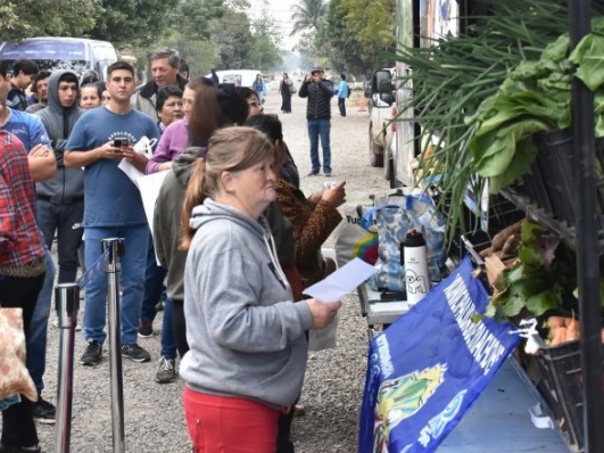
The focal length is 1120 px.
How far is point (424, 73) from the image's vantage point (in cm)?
337

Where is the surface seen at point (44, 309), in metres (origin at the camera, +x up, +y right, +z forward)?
(-0.46, -1.42, 6.24)

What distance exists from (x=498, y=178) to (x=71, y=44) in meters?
26.9

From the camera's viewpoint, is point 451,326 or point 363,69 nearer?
point 451,326

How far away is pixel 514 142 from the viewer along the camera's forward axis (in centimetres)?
261

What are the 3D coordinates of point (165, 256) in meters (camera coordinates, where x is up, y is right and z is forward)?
(-0.17, -0.76, 6.27)

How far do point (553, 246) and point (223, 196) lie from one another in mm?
1326

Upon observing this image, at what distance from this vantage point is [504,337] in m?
3.18

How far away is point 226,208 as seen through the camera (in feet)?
12.8

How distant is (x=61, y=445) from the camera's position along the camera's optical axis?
504cm

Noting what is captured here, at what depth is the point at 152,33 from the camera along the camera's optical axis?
4586 cm

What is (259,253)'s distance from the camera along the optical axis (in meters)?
3.93

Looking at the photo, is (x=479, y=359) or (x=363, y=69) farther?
(x=363, y=69)

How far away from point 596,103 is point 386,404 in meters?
1.53

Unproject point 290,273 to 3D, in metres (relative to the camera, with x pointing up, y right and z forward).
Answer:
(-0.23, -0.05, 5.38)

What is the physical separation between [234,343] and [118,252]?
2.12 m

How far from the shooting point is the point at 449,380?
11.3 ft

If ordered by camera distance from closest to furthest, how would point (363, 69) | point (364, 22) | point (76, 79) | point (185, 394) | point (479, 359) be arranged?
point (479, 359) → point (185, 394) → point (76, 79) → point (364, 22) → point (363, 69)

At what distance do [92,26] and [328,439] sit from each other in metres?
30.8

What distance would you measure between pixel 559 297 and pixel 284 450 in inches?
77.7

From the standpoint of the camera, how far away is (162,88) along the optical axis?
9480 millimetres

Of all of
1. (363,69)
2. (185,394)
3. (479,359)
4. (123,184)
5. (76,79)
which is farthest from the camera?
(363,69)

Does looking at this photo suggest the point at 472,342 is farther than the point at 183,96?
No
